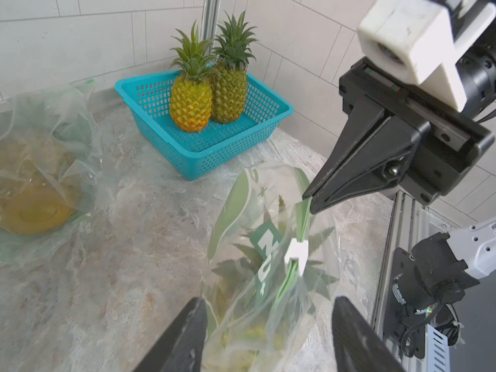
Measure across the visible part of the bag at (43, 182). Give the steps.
Real span ≈ 20.4 cm
Endpoints: (2, 111), (66, 223)
Span in the image = √((66 - 2)² + (223 - 111)²) = 129 px
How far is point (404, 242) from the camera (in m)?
0.591
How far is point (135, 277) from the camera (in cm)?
38.0
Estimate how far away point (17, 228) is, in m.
0.324
